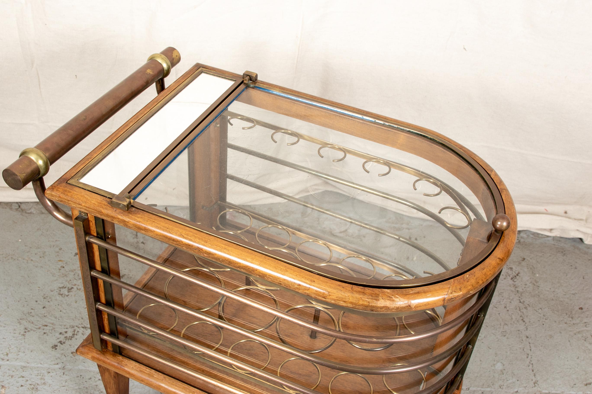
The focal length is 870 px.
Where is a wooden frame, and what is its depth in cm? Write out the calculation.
Pixel: (277, 266)
Edge pixels: (46, 192), (494, 273)
Size in the image = sqrt((494 - 46)^2 + (273 - 192)^2) = 455 px
Actual size: about 64.7 cm
Distance from the camera = focal length * actual size / size in the image = 870 * 64.7 / 455 = 123.7 cm
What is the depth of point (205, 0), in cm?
194.6
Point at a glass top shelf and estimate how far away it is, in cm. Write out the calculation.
Pixel: (311, 185)
Edge pixels: (125, 141), (498, 235)
Size in the image = sqrt((498 - 125)^2 + (235 - 141)^2) = 385 px
Actual size: about 65.9 cm
Distance from the camera = focal length * actual size / size in the image = 870 * 65.9 / 385 = 148.9 cm
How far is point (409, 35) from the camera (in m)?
1.949
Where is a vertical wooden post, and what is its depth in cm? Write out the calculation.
Pixel: (208, 173)
Edge pixels: (202, 224), (219, 115)
Size in the image = sqrt((219 - 202)^2 + (224 - 115)^2) = 110 px
Actual size: about 18.6 cm
Distance from the camera = focal length * actual size / size in the image = 870 * 18.6 / 110 = 147.1 cm
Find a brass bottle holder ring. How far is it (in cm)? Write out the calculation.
Pixel: (366, 347)
Edge pixels: (337, 329), (393, 343)
Size in the image = sqrt((393 - 337)^2 + (343 - 329)^2) = 58 px
Actual size: about 9.6 cm
Distance from the camera = focal length * actual size / size in the image = 870 * 9.6 / 58 = 144.0 cm
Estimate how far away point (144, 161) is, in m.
1.352
